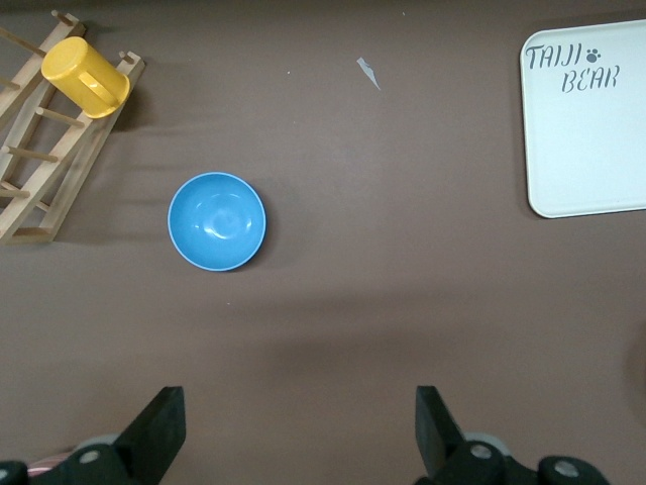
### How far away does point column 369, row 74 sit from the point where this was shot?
About 22.1 inches from the camera.

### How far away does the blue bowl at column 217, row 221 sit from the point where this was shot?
About 22.4 inches from the camera.

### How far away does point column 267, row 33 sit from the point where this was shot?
About 22.0 inches from the camera.

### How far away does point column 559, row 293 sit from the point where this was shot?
About 22.8 inches from the camera.

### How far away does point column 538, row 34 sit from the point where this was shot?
About 21.6 inches from the camera.

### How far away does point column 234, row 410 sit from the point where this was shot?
About 23.7 inches from the camera.

